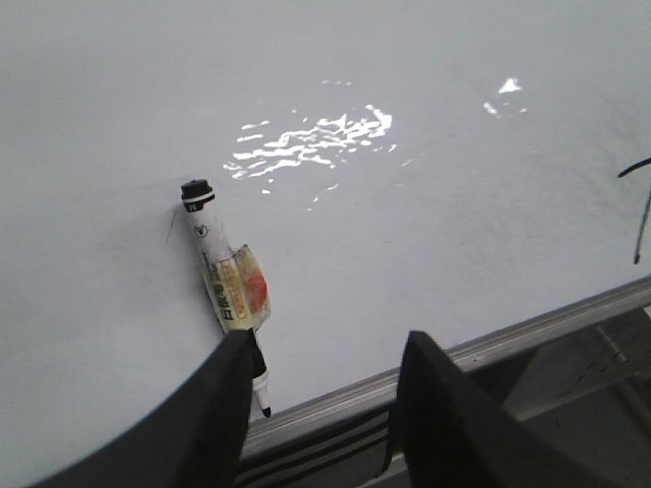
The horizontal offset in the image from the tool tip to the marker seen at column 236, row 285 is 1.7 in left.
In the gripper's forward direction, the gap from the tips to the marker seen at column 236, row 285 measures 5.0 in.
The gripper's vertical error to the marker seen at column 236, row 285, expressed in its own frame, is 1.8 in down.
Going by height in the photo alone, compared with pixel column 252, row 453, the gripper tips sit higher.
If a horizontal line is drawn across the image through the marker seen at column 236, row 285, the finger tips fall below it.
